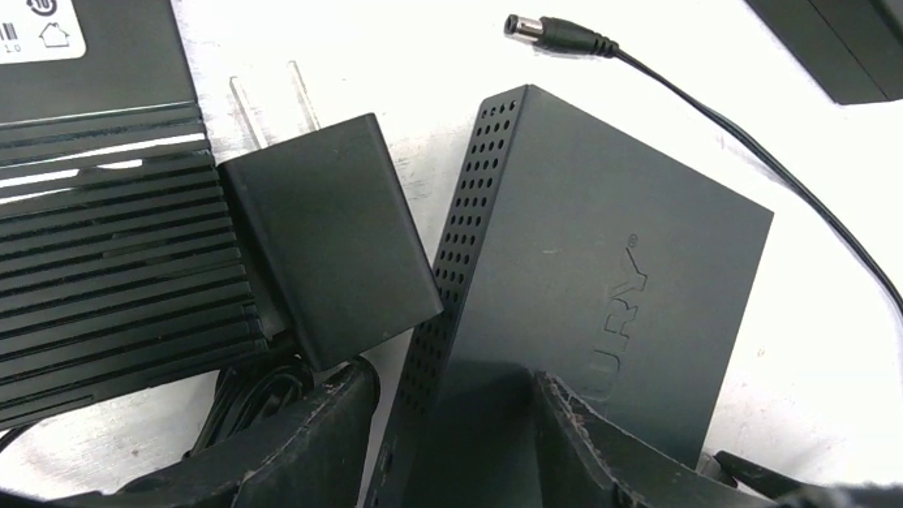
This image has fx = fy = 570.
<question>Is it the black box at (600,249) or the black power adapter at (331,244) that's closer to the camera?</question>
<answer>The black power adapter.</answer>
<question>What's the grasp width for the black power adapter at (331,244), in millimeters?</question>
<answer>37 millimeters.</answer>
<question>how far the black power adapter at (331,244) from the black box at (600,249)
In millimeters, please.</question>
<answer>73 millimeters.</answer>
